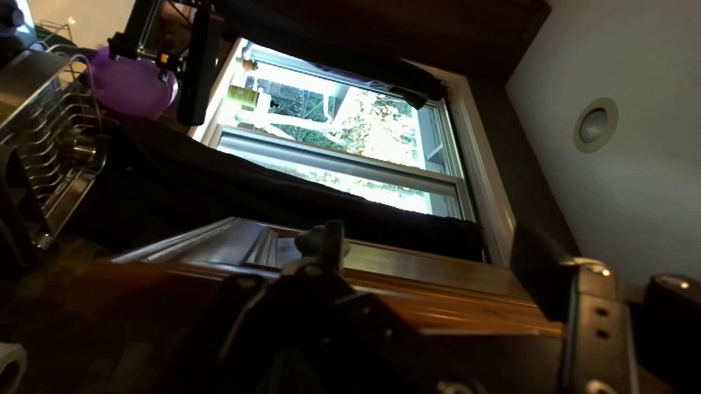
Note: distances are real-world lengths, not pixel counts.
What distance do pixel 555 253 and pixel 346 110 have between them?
175.8cm

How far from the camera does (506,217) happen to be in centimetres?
129.7

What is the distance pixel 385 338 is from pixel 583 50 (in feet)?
5.616

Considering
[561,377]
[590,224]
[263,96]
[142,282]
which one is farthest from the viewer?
[263,96]

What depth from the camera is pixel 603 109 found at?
131.8 cm

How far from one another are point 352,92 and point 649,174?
1.244m

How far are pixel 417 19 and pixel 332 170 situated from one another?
806 mm

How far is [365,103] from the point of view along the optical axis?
1.910 m

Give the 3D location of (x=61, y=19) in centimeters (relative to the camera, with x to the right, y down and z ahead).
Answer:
(-76.7, -47.1, 105.7)

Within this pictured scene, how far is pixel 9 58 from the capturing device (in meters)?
0.745

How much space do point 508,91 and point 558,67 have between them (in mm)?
364

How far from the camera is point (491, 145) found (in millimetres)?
1596

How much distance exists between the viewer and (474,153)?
1549 mm

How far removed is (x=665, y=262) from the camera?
39.95 inches

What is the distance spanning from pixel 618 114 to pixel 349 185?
0.892 m

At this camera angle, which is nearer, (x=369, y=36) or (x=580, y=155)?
(x=580, y=155)

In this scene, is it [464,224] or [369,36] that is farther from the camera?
[369,36]

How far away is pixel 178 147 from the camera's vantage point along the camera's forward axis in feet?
3.572

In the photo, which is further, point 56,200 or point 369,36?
point 369,36

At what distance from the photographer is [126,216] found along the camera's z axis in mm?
947

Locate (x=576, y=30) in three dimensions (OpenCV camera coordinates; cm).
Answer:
(84.8, -63.9, 152.4)

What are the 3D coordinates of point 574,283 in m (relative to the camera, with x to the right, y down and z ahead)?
(0.063, 0.024, 0.114)

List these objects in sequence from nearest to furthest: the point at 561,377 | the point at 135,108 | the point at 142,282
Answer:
1. the point at 561,377
2. the point at 142,282
3. the point at 135,108
